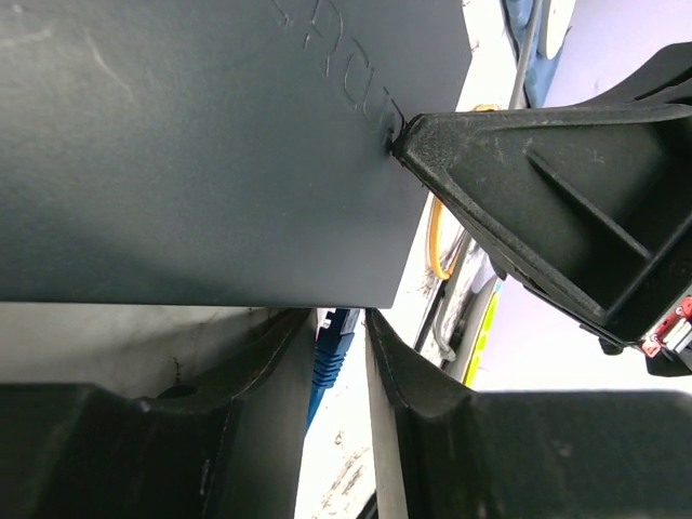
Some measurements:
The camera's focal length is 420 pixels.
How far away does the spot at pixel (261, 260) sit from the point where this was shot?
Answer: 76 mm
What is the true 3D distance from the spot at pixel (346, 57) to the spot at pixel (261, 260)?
Answer: 42 mm
Which of the spot at pixel (335, 423) and the spot at pixel (544, 218) is the camera farther from?
Answer: The spot at pixel (335, 423)
What's the difference between how far the spot at pixel (675, 55) is and how far the spot at pixel (346, 57) is from the camera?
Answer: 64 mm
Give me the direct distance from the spot at pixel (335, 423) to the spot at pixel (544, 218).
Answer: 152 mm
Estimate the distance from the camera to the spot at pixel (310, 168).
Answer: 81 mm
